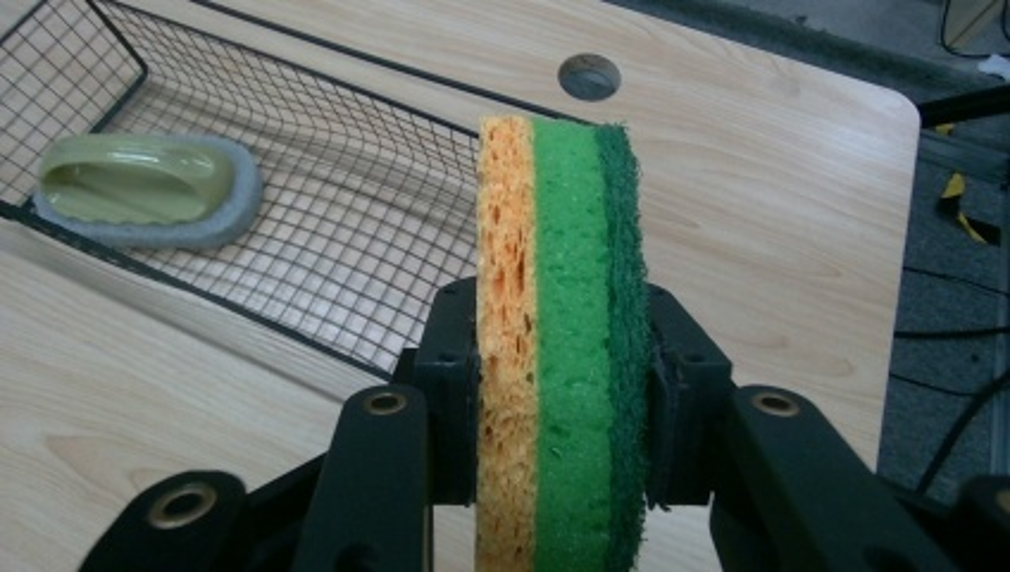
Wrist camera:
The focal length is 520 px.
If the arm was aimed at the sponge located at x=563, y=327 but stopped at the glossy pale green scrubber handle, on which side of its target did it miss, right or left? Answer: Left.
Moving from the sponge to the glossy pale green scrubber handle, does the horizontal pixel coordinate increase? Answer: No.
If the camera were focused on the sponge, would switching to the glossy pale green scrubber handle mean focusing farther away? Answer: Yes.
